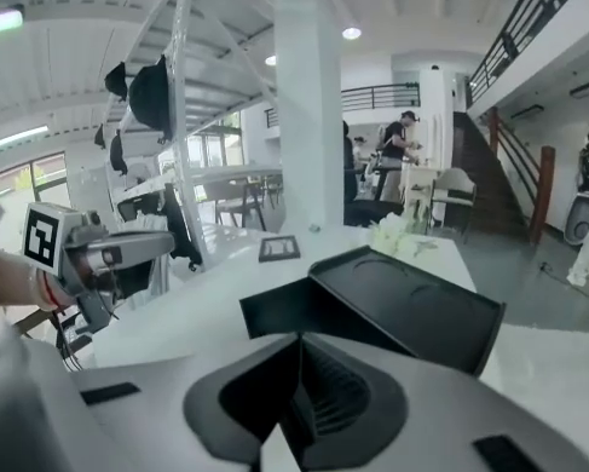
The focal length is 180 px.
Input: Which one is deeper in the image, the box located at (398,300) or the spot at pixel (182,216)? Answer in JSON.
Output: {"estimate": "spot at pixel (182,216)"}
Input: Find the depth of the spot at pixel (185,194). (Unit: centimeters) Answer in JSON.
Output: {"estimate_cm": 49.8}
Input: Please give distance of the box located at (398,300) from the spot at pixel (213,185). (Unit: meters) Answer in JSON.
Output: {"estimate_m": 1.646}
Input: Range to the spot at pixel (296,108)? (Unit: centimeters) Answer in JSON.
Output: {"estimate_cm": 67.4}
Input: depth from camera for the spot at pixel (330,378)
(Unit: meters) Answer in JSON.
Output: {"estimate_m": 0.078}
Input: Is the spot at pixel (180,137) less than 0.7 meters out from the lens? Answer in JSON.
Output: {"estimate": true}
